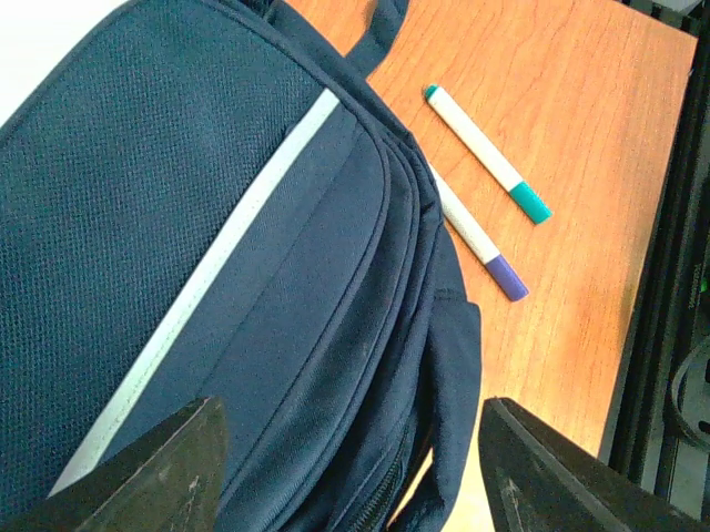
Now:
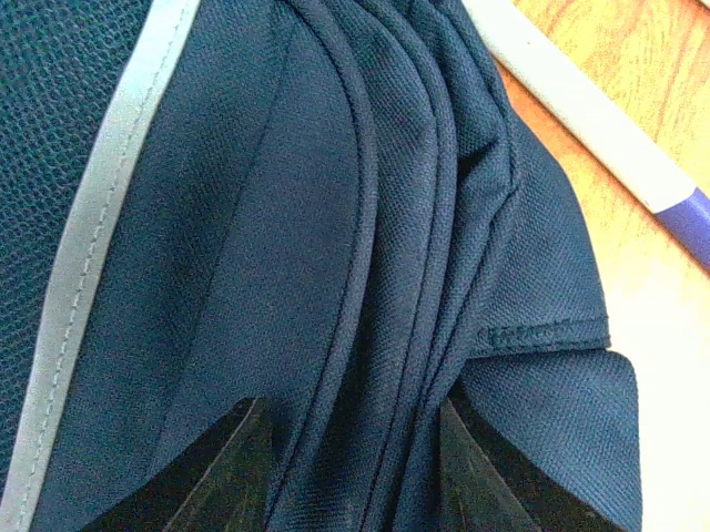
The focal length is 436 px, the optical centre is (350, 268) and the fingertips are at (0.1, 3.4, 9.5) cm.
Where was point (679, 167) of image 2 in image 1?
[494, 245]
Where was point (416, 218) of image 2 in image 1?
[404, 222]
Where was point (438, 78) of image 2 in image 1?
[412, 173]
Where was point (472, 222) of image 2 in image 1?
[428, 233]
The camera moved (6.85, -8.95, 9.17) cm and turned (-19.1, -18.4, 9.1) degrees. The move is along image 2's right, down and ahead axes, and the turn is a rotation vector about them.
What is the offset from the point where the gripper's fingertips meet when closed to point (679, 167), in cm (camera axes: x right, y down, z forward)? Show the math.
Match in image 1: (494, 245)
Lens distortion: small
Without the rotation = (494, 245) rotated by (19.1, 18.4, -9.1) degrees = (680, 26)
Shift in y = 26 - 167 = -141 px
Pixels from centre = 26 - 268 = -242 px
Depth = (focal length * move down - pixels from centre * move ahead) / shift = (436 * (-8.95) - (-242) * 9.17) / (-141) = (-3902.2 - (-2219.14)) / (-141) = -1683.06 / (-141) = 11.9 cm
Right of the camera = (x - centre x) * depth / focal length = (679 - 350) * 11.9 / 436 = 9.0 cm
Down from the camera = (y - centre y) * depth / focal length = (167 - 268) * 11.9 / 436 = -2.8 cm
Offset = (right, down, depth) - fingertips = (9.0, -2.8, 11.9) - (0.1, 3.4, 9.5) = (8.9, -6.2, 2.4) cm
Is that point where the fingertips would close? no
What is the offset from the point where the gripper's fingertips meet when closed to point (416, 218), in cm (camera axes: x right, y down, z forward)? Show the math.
Match in image 1: (404, 222)
Lens distortion: small
Without the rotation = (404, 222) rotated by (19.1, 18.4, -9.1) degrees = (550, 26)
Shift in y = 26 - 218 = -192 px
Pixels from centre = 26 - 268 = -242 px
Depth = (focal length * move down - pixels from centre * move ahead) / shift = (436 * (-8.95) - (-242) * 9.17) / (-192) = (-3902.2 - (-2219.14)) / (-192) = -1683.06 / (-192) = 8.8 cm
Right of the camera = (x - centre x) * depth / focal length = (416 - 350) * 8.8 / 436 = 1.3 cm
Down from the camera = (y - centre y) * depth / focal length = (218 - 268) * 8.8 / 436 = -1.0 cm
Offset = (right, down, depth) - fingertips = (1.3, -1.0, 8.8) - (0.1, 3.4, 9.5) = (1.2, -4.4, -0.7) cm
Is that point where the fingertips would close? no
